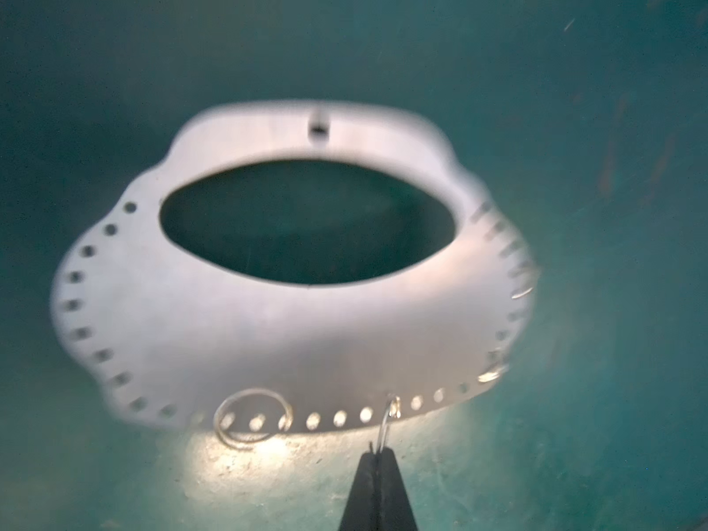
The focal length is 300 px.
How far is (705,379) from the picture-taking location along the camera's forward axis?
221 mm

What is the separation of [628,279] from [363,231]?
0.19 metres

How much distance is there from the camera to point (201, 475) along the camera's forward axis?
134mm

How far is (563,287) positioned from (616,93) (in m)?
0.11

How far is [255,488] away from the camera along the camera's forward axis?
0.459 feet

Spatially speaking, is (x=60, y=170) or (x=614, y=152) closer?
(x=60, y=170)

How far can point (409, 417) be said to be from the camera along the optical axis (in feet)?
0.47

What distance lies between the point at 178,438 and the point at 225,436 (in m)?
0.02

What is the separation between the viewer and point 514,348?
171mm

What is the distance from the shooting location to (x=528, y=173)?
0.534 feet

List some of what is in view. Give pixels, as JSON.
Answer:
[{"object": "keyring", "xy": [279, 331]}]

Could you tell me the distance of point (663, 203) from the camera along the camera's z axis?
19.0 centimetres

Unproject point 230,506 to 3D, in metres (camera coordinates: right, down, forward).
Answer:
(-0.059, 0.108, 0.138)

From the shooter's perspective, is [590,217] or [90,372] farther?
[590,217]

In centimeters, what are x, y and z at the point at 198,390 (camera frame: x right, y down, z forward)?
(-6.4, 4.9, 12.5)

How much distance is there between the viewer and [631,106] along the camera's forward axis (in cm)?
17.6

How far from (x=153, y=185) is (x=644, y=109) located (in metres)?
0.27

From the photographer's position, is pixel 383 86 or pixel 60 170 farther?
pixel 383 86
